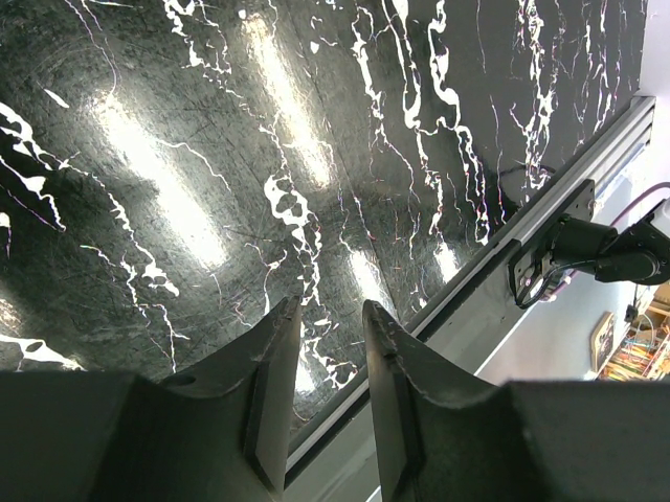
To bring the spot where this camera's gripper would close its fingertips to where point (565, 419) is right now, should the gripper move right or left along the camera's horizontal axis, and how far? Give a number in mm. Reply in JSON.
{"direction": "right", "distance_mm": 20}

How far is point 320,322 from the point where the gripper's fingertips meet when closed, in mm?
178

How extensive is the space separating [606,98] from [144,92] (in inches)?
22.29

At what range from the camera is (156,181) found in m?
0.216

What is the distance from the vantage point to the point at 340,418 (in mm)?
380

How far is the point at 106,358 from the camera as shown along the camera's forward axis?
227 mm

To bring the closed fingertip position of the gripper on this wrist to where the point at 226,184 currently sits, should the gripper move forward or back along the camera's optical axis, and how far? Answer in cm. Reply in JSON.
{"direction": "forward", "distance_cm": 9.2}

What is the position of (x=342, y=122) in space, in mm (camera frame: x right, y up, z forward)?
(4, 91, 280)

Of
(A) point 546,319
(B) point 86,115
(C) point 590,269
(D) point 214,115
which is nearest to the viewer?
(B) point 86,115

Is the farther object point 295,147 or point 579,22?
point 579,22

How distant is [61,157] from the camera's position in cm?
18.7

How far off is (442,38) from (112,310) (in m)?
0.299

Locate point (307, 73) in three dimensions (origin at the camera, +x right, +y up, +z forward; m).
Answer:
(-0.018, 0.112, 0.252)

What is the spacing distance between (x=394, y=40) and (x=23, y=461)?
1.024ft

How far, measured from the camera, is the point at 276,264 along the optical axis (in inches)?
11.03

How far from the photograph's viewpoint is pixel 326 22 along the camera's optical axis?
0.249 metres

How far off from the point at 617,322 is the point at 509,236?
581mm

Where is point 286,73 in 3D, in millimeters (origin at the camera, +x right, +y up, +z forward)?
(-30, 109, 243)

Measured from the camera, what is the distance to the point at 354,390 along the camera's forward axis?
378 millimetres

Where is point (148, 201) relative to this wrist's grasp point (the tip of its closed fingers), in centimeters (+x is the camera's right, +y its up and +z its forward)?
(-9.9, 4.8, 6.7)

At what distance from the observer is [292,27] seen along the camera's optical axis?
0.779ft

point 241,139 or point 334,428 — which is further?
point 334,428

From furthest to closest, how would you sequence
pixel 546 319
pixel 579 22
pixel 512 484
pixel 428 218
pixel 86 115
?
1. pixel 546 319
2. pixel 579 22
3. pixel 428 218
4. pixel 86 115
5. pixel 512 484

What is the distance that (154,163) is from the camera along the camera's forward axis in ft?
0.699

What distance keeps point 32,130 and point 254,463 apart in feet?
0.609

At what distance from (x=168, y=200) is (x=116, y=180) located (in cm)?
2.7

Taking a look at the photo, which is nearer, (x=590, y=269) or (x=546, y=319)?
(x=590, y=269)
